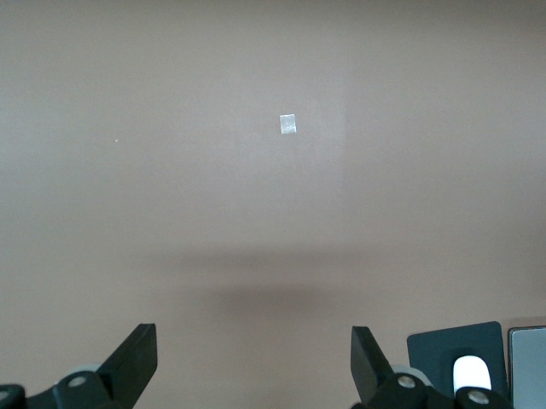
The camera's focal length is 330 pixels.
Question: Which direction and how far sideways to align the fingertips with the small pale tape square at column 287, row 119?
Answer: right 0.028m

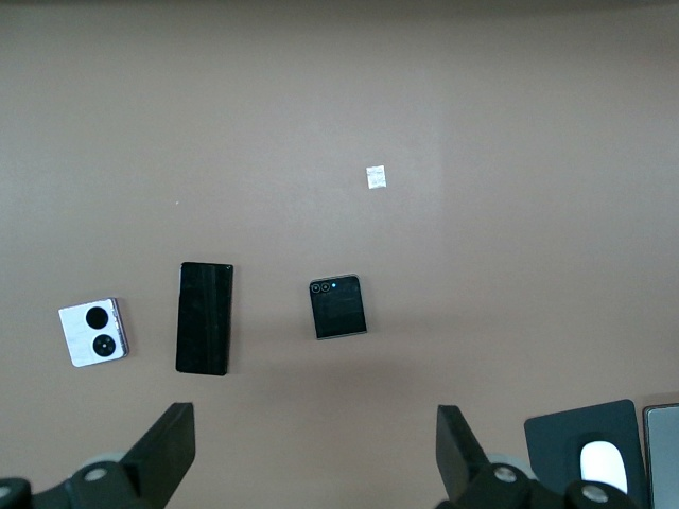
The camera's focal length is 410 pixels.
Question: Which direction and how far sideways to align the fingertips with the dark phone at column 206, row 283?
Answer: left 0.180m

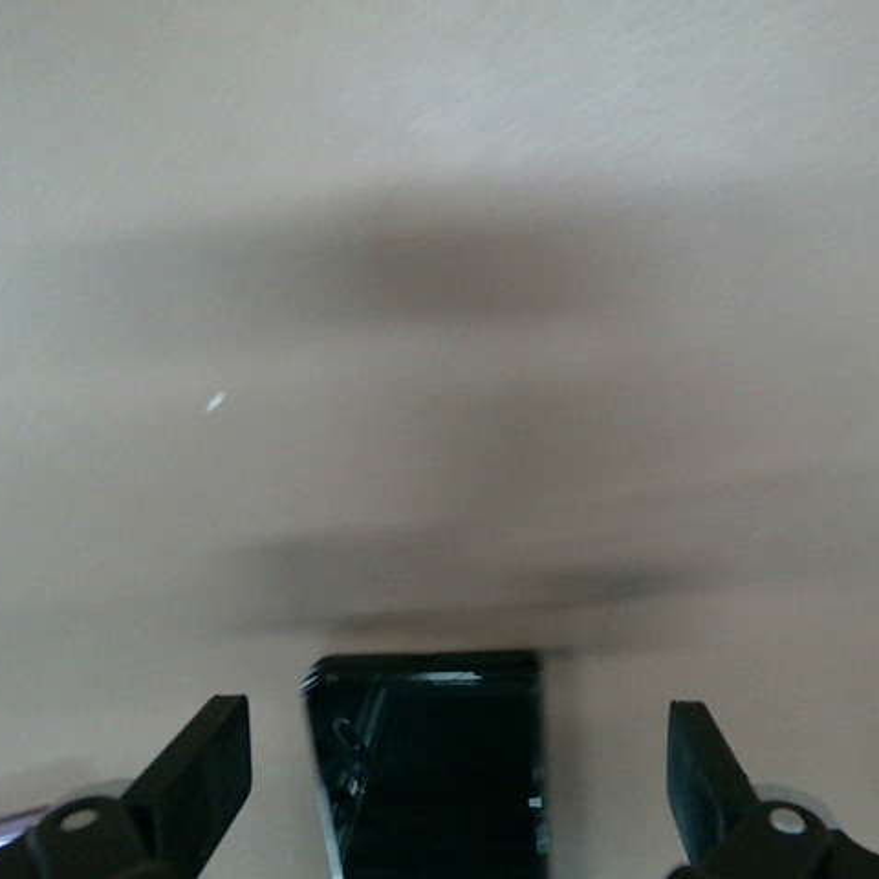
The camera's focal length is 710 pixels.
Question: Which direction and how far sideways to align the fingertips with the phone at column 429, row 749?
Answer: left 0.013m

